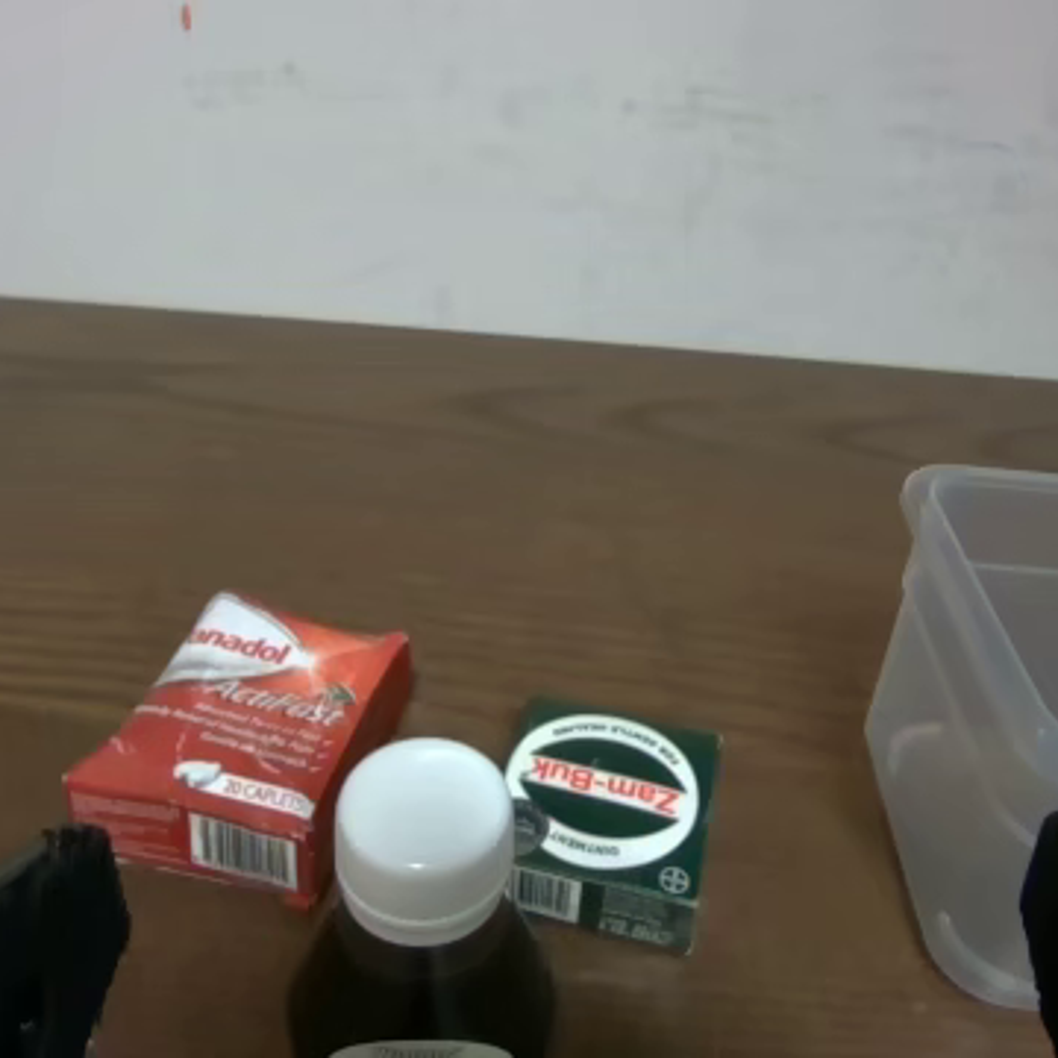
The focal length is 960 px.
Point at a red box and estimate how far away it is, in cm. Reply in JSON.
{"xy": [207, 789], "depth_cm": 25.3}
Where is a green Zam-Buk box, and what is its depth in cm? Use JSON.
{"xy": [606, 774], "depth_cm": 27.9}
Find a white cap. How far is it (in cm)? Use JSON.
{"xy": [421, 812], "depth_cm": 15.9}
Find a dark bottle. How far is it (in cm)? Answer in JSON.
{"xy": [421, 980], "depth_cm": 16.4}
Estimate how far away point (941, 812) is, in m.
0.263
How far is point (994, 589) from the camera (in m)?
0.314
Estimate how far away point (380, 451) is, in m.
0.479
